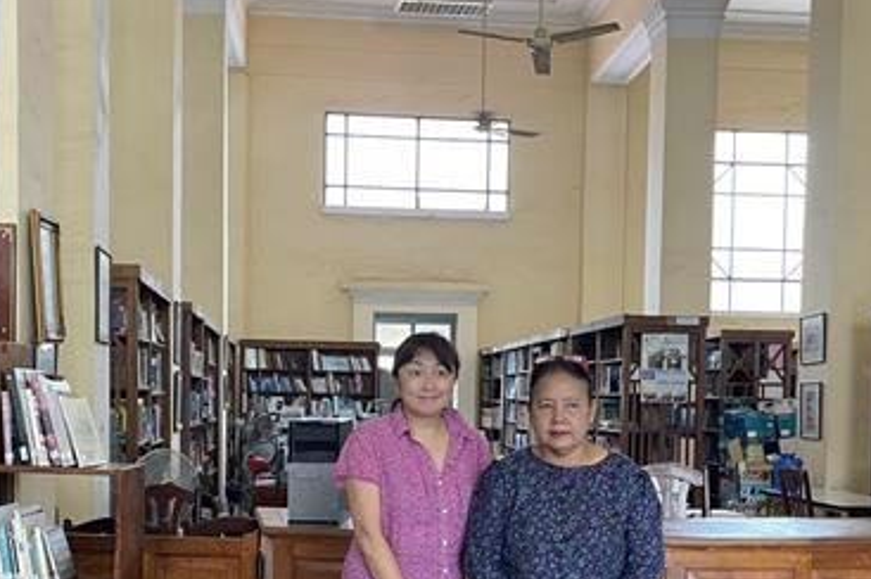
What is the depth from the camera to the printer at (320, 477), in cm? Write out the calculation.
Opposite edges: (321, 417), (314, 524)
Actual size parallel to the image plane ≈ 37.1 cm
Size in pixels = sqrt((321 - 314)^2 + (524 - 417)^2) = 107 px
Focal length ≈ 1140 px
Depth = focal length * actual size / size in pixels = 1140 * 37.1 / 107 = 395.3 cm
